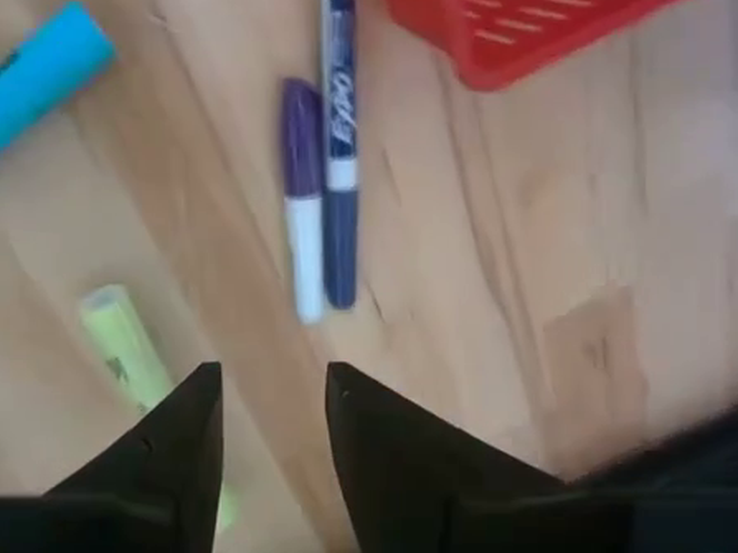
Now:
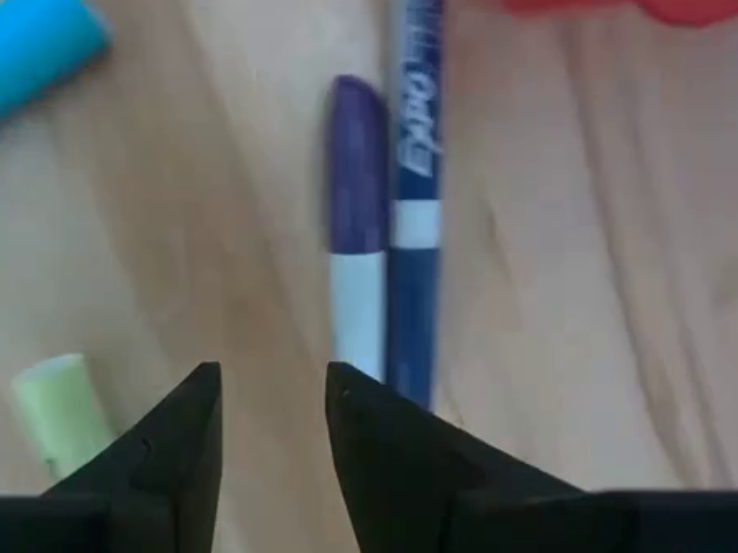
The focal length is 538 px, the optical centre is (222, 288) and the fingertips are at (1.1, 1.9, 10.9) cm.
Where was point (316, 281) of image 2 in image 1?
[277, 216]
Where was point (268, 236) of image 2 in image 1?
[243, 190]
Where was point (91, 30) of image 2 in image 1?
[107, 51]
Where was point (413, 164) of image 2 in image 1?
[341, 135]
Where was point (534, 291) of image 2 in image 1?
[415, 207]
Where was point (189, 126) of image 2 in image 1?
[180, 115]
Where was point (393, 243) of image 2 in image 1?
[328, 187]
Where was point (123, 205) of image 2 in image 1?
[137, 177]
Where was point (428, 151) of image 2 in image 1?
[350, 126]
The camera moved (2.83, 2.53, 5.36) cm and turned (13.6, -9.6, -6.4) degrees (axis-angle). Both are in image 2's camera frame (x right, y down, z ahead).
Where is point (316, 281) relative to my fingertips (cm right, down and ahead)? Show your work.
Same point in image 1: (277, 216)
Lens distortion: small
Without the rotation = (277, 216) rotated by (-13.6, 9.6, 6.4) degrees = (371, 356)
Disparity in y = 356 − 281 = 75 px
Pixels from centre = 356 − 288 = 68 px
Depth = (focal length × move down − pixels from centre × move ahead) ÷ disparity = (538 × 2.53 − 68 × 5.36) ÷ 75 = (1361.14 − 364.48) ÷ 75 = 996.66 ÷ 75 = 13.3 cm
Right of the camera = (x − centre x) × depth ÷ focal length = (316 − 222) × 13.3 ÷ 538 = 2.3 cm
Down from the camera = (y − centre y) × depth ÷ focal length = (281 − 288) × 13.3 ÷ 538 = -0.2 cm
From the fingertips = (right, down, depth) − fingertips = (2.3, -0.2, 13.3) − (1.1, 1.9, 10.9) = (1.2, -2.1, 2.4) cm
Between the fingers? no
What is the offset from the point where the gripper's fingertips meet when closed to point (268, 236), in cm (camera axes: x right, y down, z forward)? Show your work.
Same point in image 1: (243, 190)
Lens distortion: small
Without the rotation = (243, 190) rotated by (-13.6, 9.6, 6.4) degrees = (338, 326)
Disparity in y = 326 − 236 = 90 px
Pixels from centre = 326 − 288 = 38 px
Depth = (focal length × move down − pixels from centre × move ahead) ÷ disparity = (538 × 2.53 − 38 × 5.36) ÷ 90 = (1361.14 − 203.68) ÷ 90 = 1157.46 ÷ 90 = 12.9 cm
Right of the camera = (x − centre x) × depth ÷ focal length = (268 − 222) × 12.9 ÷ 538 = 1.1 cm
Down from the camera = (y − centre y) × depth ÷ focal length = (236 − 288) × 12.9 ÷ 538 = -1.2 cm
From the fingertips = (right, down, depth) − fingertips = (1.1, -1.2, 12.9) − (1.1, 1.9, 10.9) = (0.0, -3.1, 2.0) cm
Between the fingers? no
